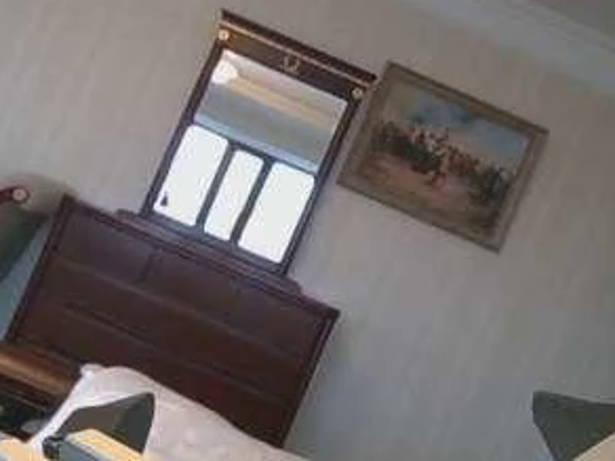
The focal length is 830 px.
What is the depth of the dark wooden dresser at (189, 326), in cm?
321.0
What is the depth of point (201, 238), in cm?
369.0
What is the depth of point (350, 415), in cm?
372.5
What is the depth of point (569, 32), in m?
3.803
